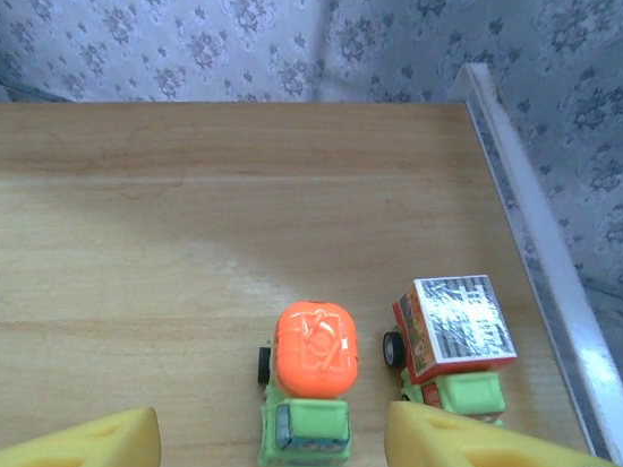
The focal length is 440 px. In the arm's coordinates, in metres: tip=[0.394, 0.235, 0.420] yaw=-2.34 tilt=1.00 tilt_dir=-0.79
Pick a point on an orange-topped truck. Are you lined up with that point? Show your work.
Orange-topped truck: at (310, 377)
Going straight down, the gripper lands at: (267, 460)
Gap right in the image ≈ 0.013 m
Gap up in the image ≈ 0.020 m
Image right, in the arm's axes = (cos(yaw), sin(yaw)) = (cos(-2.34), sin(-2.34)) = (-0.696, -0.718)
Image up, in the arm's axes = (-sin(yaw), cos(yaw)) = (0.718, -0.696)
Move = gap right · image right + gap up · image up = 0.013 · (-0.696, -0.718) + 0.020 · (0.718, -0.696) = (0.005, -0.023) m
New position = tip + move = (0.394, 0.235) + (0.005, -0.023) = (0.399, 0.212) m
Length of the move = √(0.005² + (-0.023)²) = 0.024 m
Lined up (within 0.02 m)? 0.024 ≥ 0.02, so no
